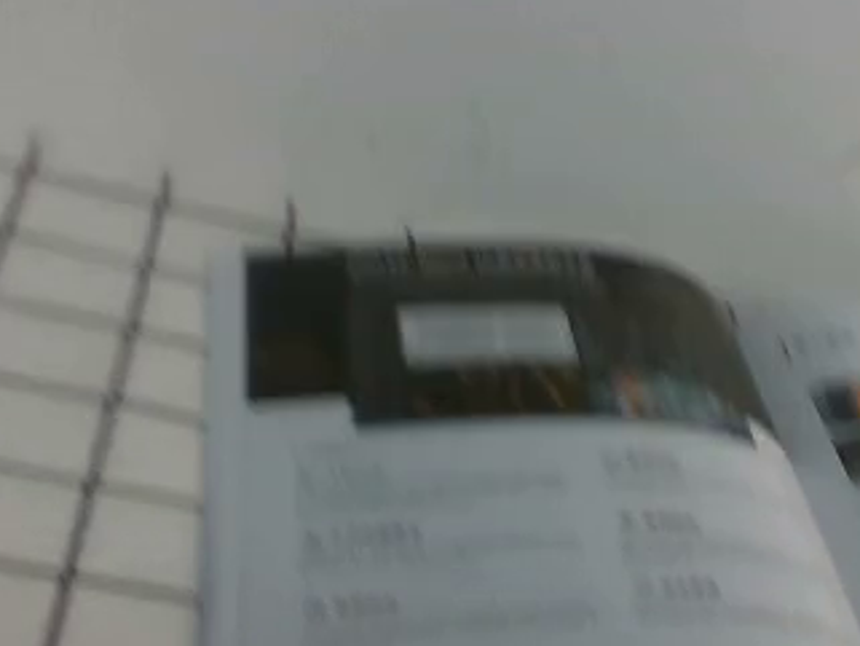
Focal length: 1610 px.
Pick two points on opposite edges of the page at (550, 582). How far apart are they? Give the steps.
Physical size ≈ 20.6 cm
Edges: (208, 596), (834, 571)
Apparent size = √((834 - 208)² + (596 - 571)²) = 626 px
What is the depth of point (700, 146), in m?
0.682
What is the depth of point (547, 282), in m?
0.622
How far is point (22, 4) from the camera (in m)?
0.611
